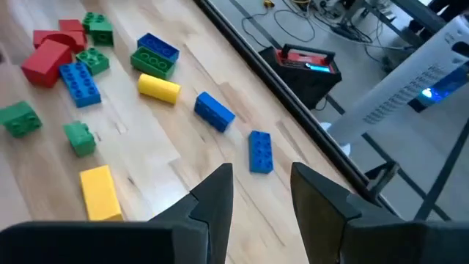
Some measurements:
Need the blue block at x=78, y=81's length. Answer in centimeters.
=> Roughly 6.7cm.
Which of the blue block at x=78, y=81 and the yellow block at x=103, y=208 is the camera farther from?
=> Probably the blue block.
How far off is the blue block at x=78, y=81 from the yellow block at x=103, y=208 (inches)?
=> I get 7.5in.
